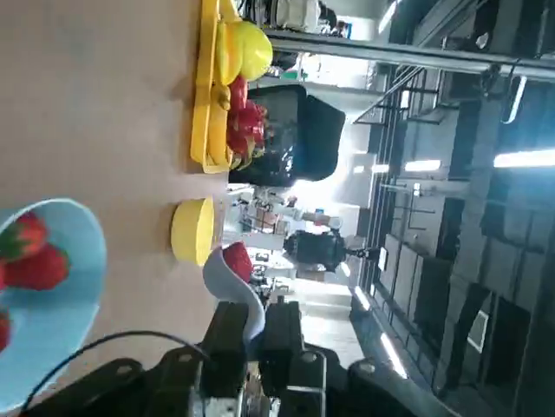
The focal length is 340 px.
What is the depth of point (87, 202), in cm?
30.7
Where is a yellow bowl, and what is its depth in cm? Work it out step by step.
Pixel: (193, 216)
Opposite edges: (192, 200), (192, 261)
Size in pixels = 261 - 200 = 61 px
True size ≈ 10.0 cm
Distance from the camera = focal length * true size / size in pixels = 340 * 10.0 / 61 = 55.7 cm
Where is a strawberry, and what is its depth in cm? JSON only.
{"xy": [41, 271], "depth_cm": 21.4}
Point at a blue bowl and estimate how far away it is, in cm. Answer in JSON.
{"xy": [53, 321], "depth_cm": 23.8}
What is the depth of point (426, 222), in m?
6.269
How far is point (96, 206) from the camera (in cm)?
32.2
